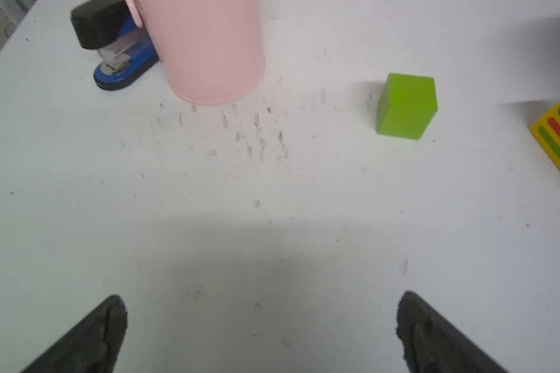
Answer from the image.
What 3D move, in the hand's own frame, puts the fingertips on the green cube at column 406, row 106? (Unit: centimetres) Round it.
right by 9; up by 3; forward by 11

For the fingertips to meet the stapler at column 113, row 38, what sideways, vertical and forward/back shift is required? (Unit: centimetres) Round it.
left by 13; up by 6; forward by 18

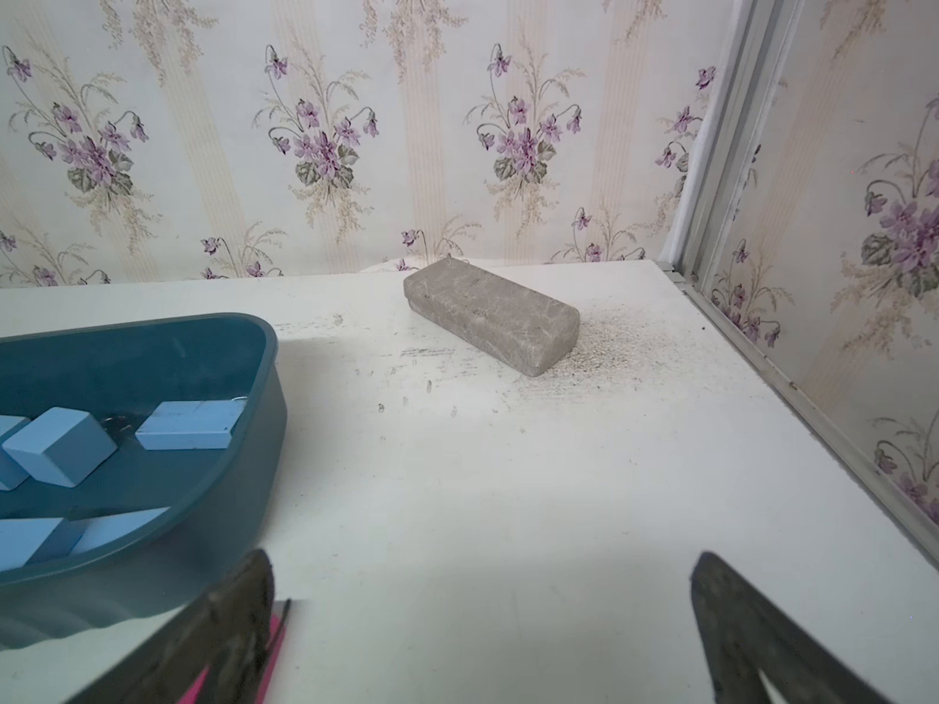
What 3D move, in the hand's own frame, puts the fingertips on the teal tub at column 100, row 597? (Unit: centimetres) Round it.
left by 17; down by 8; forward by 4

